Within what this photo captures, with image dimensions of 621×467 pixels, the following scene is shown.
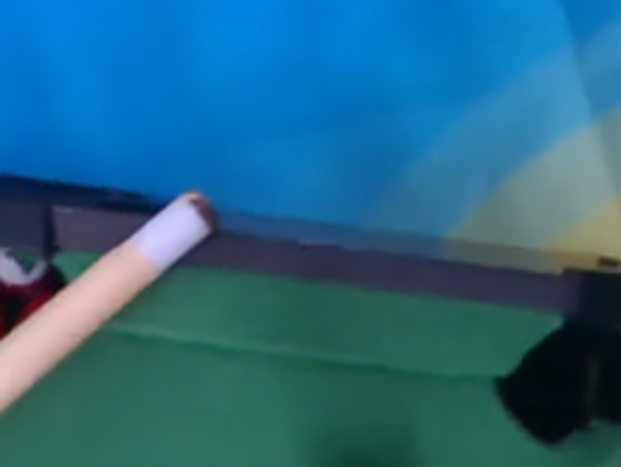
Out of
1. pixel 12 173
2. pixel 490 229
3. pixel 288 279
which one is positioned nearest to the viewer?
pixel 288 279

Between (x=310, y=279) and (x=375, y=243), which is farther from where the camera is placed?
(x=375, y=243)

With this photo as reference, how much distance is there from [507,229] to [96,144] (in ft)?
0.41

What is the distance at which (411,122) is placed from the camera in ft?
1.24

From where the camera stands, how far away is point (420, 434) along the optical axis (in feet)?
1.09

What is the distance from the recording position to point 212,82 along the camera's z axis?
0.37 m

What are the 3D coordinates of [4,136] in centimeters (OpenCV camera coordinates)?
(-8.8, -2.8, 36.0)

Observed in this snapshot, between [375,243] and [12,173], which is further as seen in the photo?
[12,173]

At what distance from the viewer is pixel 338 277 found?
0.31 m

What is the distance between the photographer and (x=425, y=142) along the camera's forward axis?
38.0 cm

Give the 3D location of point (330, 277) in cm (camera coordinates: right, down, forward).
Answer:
(0.5, 1.0, 30.7)

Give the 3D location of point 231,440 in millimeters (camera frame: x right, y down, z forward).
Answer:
(-20, 53, 324)

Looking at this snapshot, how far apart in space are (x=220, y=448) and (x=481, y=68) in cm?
13.8

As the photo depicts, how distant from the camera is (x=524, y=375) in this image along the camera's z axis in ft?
1.13

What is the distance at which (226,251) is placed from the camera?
11.87 inches

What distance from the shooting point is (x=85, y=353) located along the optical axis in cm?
31.5

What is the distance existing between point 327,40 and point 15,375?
0.14 metres

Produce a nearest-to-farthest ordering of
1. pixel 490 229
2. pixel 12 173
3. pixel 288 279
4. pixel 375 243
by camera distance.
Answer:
pixel 288 279 → pixel 375 243 → pixel 12 173 → pixel 490 229

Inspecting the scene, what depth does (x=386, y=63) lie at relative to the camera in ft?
1.23

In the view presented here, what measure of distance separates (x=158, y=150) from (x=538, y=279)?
117 millimetres

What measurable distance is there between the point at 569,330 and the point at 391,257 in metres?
0.05

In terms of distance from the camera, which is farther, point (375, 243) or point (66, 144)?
point (66, 144)

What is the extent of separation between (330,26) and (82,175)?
0.08 metres
